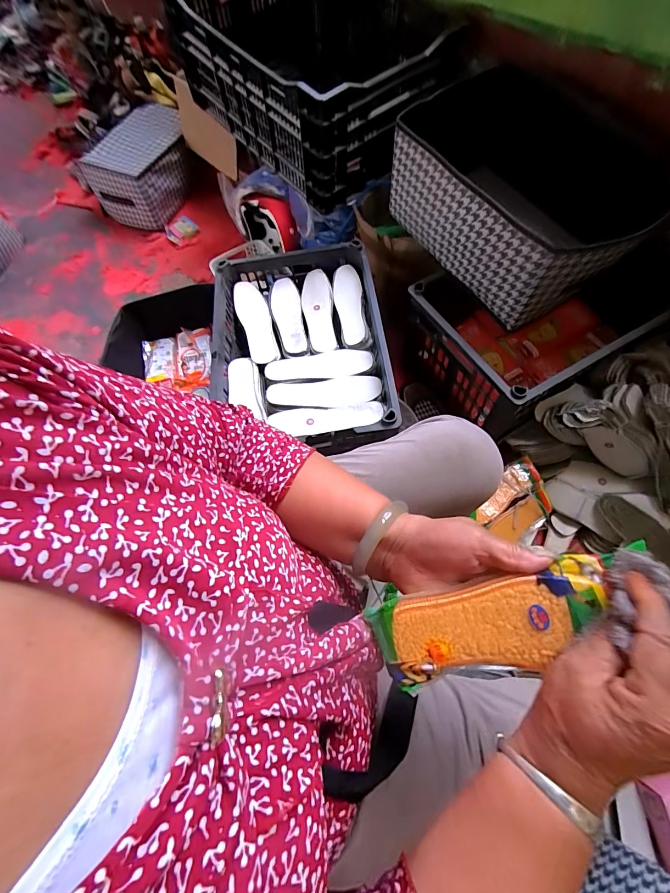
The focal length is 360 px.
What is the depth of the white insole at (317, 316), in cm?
82.0
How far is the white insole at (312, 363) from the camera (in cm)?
76.0
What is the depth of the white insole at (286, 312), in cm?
82.0
